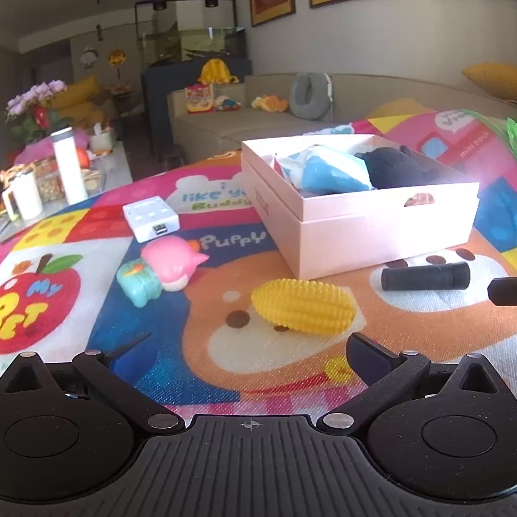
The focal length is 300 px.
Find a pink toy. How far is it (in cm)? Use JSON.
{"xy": [173, 259], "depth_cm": 21.3}
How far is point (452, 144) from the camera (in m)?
0.336
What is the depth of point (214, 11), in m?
2.504
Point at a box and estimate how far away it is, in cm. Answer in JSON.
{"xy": [323, 236], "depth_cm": 20.6}
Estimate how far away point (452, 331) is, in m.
0.169
